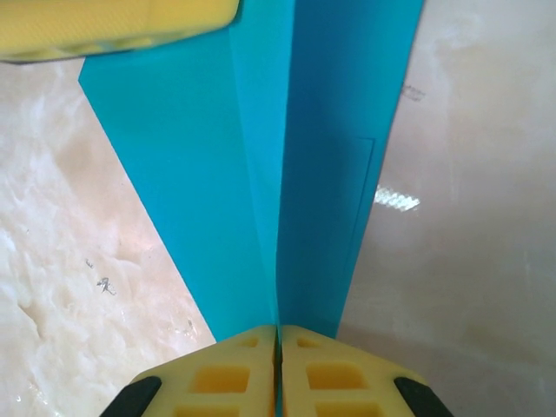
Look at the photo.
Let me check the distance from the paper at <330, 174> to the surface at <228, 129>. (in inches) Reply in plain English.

Approximately 1.5 inches.

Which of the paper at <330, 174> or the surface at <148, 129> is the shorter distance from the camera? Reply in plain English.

the paper at <330, 174>

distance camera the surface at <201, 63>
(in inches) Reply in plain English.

I'd say 4.4 inches.

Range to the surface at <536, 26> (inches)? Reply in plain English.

That's 2.7 inches.

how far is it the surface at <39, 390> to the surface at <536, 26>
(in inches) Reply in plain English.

I'd say 8.9 inches.

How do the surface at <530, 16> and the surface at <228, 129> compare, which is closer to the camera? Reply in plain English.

The surface at <530, 16> is closer.

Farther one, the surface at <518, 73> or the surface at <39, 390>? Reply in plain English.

The surface at <39, 390> lies farther out.

